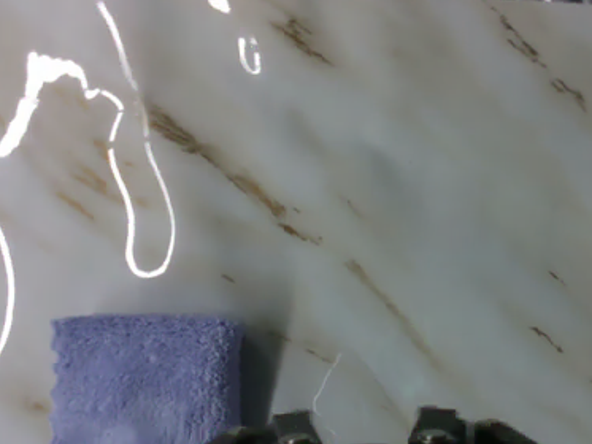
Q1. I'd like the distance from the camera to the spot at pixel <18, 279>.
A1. approx. 46.3 cm

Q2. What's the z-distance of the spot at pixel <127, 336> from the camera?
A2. approx. 40.6 cm

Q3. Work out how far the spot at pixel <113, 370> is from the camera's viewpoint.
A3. approx. 40.8 cm

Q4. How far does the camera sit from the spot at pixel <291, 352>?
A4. approx. 43.3 cm

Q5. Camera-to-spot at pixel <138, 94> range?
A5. approx. 45.5 cm

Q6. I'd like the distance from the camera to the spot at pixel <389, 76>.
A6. approx. 42.9 cm

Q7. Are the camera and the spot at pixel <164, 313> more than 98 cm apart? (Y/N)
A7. N

